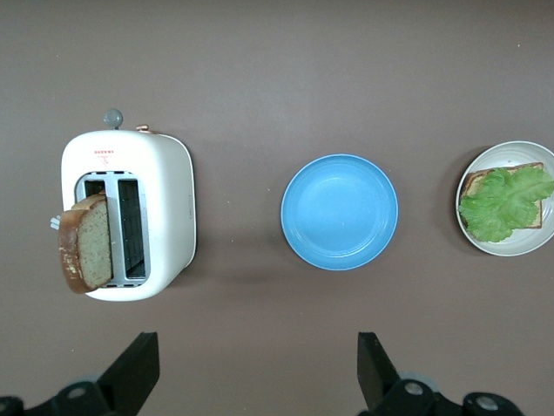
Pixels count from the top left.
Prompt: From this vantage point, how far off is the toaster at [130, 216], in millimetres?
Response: Depth: 456 millimetres.

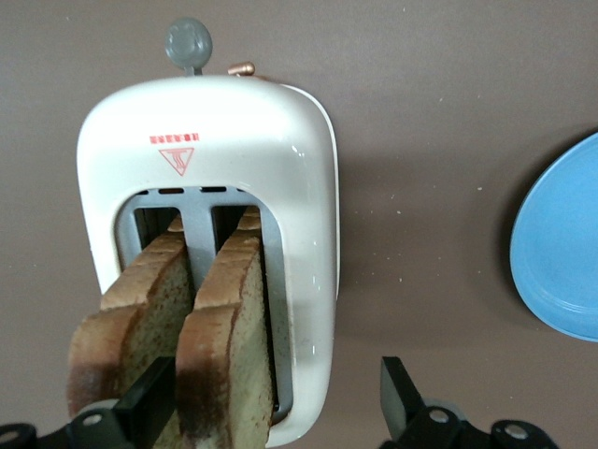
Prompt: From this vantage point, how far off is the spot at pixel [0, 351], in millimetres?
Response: Depth: 437 millimetres.

